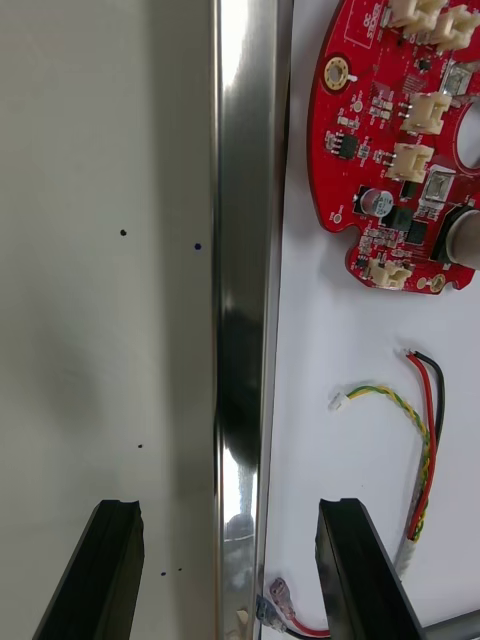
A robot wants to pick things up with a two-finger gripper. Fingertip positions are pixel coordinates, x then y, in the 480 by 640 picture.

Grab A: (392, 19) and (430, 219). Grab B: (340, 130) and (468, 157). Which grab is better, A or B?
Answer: B

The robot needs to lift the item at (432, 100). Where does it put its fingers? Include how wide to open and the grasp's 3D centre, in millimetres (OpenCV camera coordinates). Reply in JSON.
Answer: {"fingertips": [[366, 125], [450, 152]], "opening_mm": 28, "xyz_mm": [44, -44, 96]}

